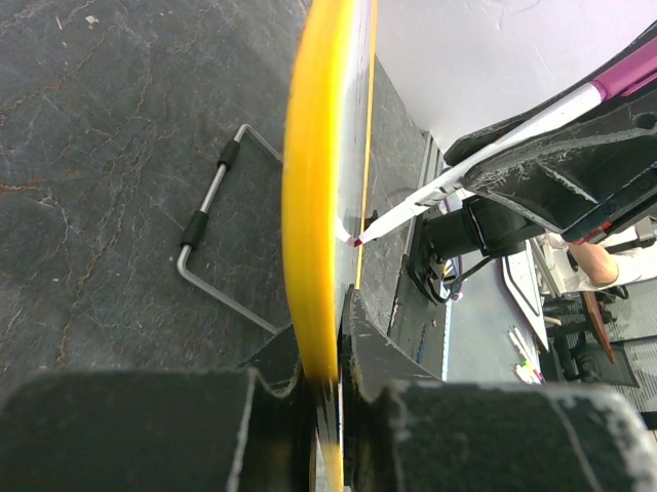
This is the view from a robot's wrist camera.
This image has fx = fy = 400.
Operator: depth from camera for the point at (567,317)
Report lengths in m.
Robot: 2.738 m.
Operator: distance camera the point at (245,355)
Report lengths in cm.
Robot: 26.1 cm.
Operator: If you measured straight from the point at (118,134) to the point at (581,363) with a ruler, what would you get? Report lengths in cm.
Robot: 317.8 cm.
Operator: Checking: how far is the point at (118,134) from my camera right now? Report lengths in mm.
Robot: 235 mm.
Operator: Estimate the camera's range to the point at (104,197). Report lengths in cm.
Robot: 21.7 cm.
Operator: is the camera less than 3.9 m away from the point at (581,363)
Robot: Yes.
